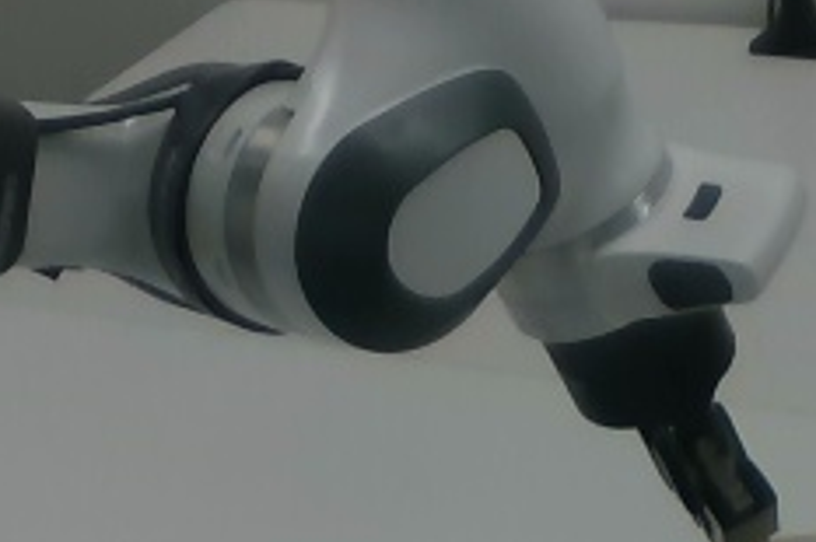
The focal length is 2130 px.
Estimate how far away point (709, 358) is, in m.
0.875
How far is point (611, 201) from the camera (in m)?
0.816
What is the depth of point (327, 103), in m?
0.750
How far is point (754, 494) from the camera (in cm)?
88.0
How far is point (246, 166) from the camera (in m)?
0.763
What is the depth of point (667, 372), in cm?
86.6
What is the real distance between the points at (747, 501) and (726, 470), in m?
0.016
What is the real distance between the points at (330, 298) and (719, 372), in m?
0.201
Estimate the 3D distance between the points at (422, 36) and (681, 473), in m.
0.247
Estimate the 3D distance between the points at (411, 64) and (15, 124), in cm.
14.7
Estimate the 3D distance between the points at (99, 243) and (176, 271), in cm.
3.1
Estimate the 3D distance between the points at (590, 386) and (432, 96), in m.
0.168
